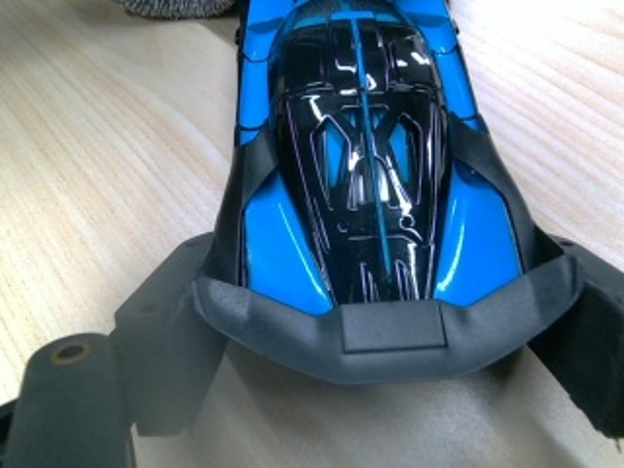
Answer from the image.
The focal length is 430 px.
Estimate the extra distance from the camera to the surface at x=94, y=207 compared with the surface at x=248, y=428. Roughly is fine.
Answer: Estimated 0.03 m.
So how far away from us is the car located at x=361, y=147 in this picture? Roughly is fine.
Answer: Depth: 0.08 m.
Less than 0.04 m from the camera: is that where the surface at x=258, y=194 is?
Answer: no
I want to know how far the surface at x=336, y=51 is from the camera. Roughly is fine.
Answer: That's 0.09 m.
